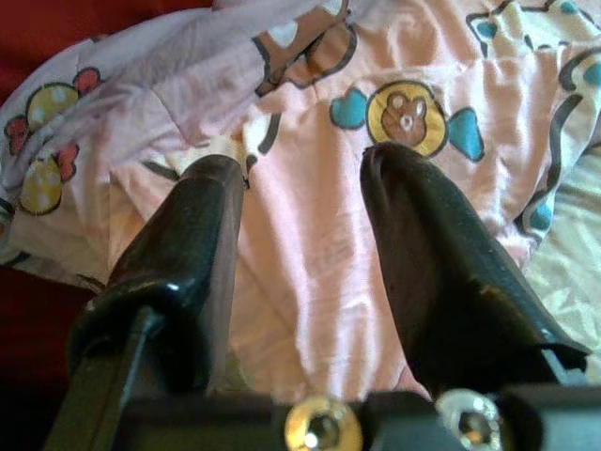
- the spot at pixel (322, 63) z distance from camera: 46 cm.
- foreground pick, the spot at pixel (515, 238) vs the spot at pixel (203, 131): The spot at pixel (515, 238).
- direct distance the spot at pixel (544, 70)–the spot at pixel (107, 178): 43 cm.
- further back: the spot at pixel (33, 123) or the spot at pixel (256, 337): The spot at pixel (33, 123).
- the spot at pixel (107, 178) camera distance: 35 cm.
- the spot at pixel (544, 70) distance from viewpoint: 36 cm.
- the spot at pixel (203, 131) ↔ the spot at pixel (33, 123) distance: 19 cm.
